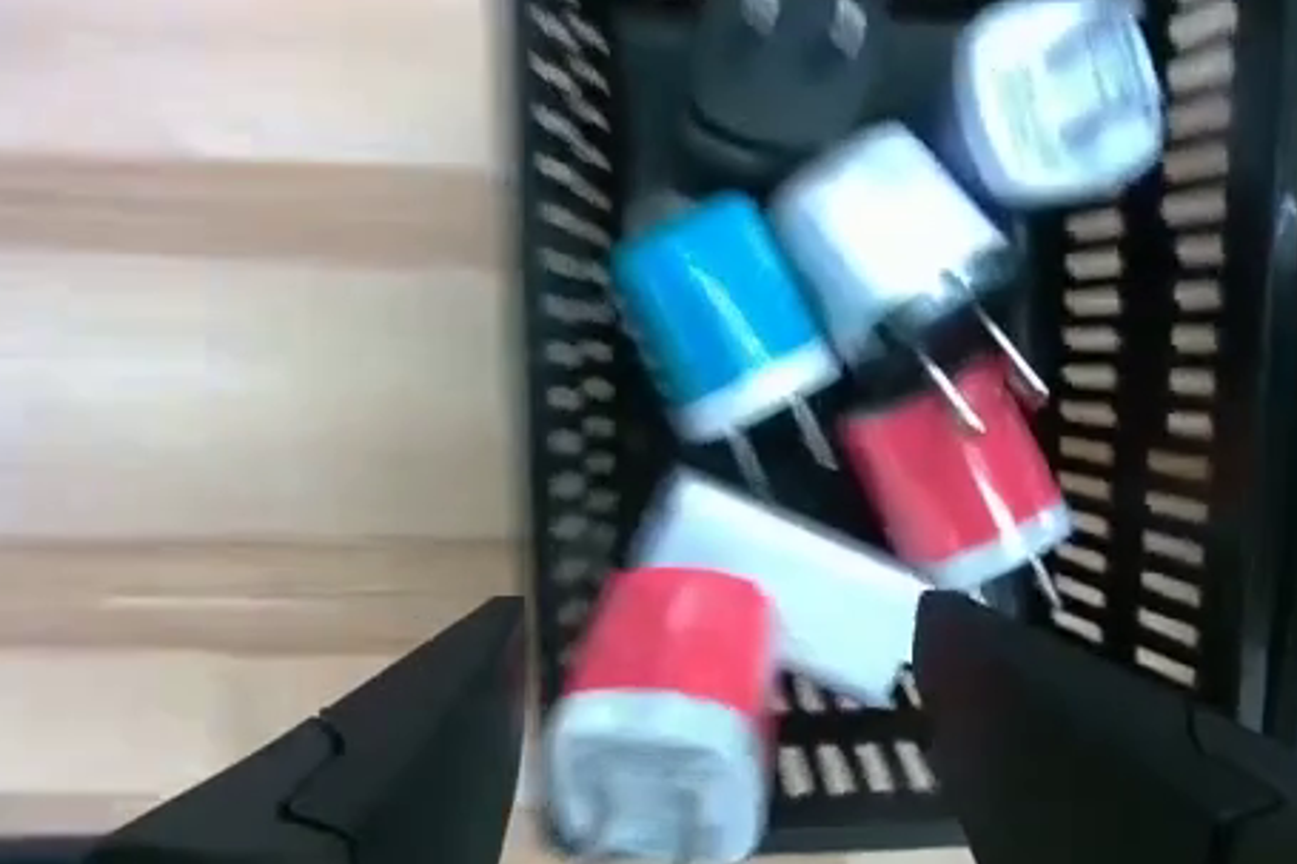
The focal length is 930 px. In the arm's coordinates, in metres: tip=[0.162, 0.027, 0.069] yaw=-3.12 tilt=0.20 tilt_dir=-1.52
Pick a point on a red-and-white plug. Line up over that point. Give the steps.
Red-and-white plug: pixel (677, 691)
Spot straight below the gripper: (727, 587)
Offset right in the image ~ -0.008 m
Offset up in the image ~ -0.010 m
Image right, in the arm's axes = (cos(yaw), sin(yaw)) = (cos(-3.12), sin(-3.12)) = (-1.000, -0.022)
Image up, in the arm's axes = (-sin(yaw), cos(yaw)) = (0.022, -1.000)
Move = offset right * image right + offset up * image up = -0.008 * (-1.000, -0.022) + (-0.010) * (0.022, -1.000) = (0.008, 0.010) m
Target = tip + move = (0.162, 0.027) + (0.008, 0.010) = (0.170, 0.037) m
Length of the move = sqrt(0.008**2 + 0.010**2) = 0.013 m
Lined up already (within 0.02 m)? 0.013 < 0.02, so yes
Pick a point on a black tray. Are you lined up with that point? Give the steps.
Black tray: pixel (1178, 409)
Spot straight below the gripper: (727, 587)
Offset right in the image ~ 0.076 m
Offset up in the image ~ 0.024 m
Image right, in the arm's axes = (cos(yaw), sin(yaw)) = (cos(-3.12), sin(-3.12)) = (-1.000, -0.022)
Image up, in the arm's axes = (-sin(yaw), cos(yaw)) = (0.022, -1.000)
Move = offset right * image right + offset up * image up = 0.076 * (-1.000, -0.022) + 0.024 * (0.022, -1.000) = (-0.075, -0.026) m
Target = tip + move = (0.162, 0.027) + (-0.075, -0.026) = (0.087, 0.001) m
Length of the move = sqrt((-0.075)**2 + (-0.026)**2) = 0.079 m
Lined up (within 0.02 m)? 0.079 >= 0.02, so no
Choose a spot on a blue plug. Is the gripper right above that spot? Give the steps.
Blue plug: pixel (719, 306)
Spot straight below the gripper: (727, 587)
Offset right in the image ~ 0.000 m
Offset up in the image ~ 0.041 m
Image right, in the arm's axes = (cos(yaw), sin(yaw)) = (cos(-3.12), sin(-3.12)) = (-1.000, -0.022)
Image up, in the arm's axes = (-sin(yaw), cos(yaw)) = (0.022, -1.000)
Move = offset right * image right + offset up * image up = 0.000 * (-1.000, -0.022) + 0.041 * (0.022, -1.000) = (0.001, -0.041) m
Target = tip + move = (0.162, 0.027) + (0.001, -0.041) = (0.163, -0.014) m
Length of the move = sqrt(0.001**2 + (-0.041)**2) = 0.041 m
Lined up (within 0.02 m)? 0.041 >= 0.02, so no
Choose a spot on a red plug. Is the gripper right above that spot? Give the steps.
Red plug: pixel (962, 480)
Spot straight below the gripper: (727, 587)
Offset right in the image ~ 0.042 m
Offset up in the image ~ 0.012 m
Image right, in the arm's axes = (cos(yaw), sin(yaw)) = (cos(-3.12), sin(-3.12)) = (-1.000, -0.022)
Image up, in the arm's axes = (-sin(yaw), cos(yaw)) = (0.022, -1.000)
Move = offset right * image right + offset up * image up = 0.042 * (-1.000, -0.022) + 0.012 * (0.022, -1.000) = (-0.042, -0.013) m
Target = tip + move = (0.162, 0.027) + (-0.042, -0.013) = (0.120, 0.014) m
Length of the move = sqrt((-0.042)**2 + (-0.013)**2) = 0.044 m
Lined up (within 0.02 m)? 0.044 >= 0.02, so no
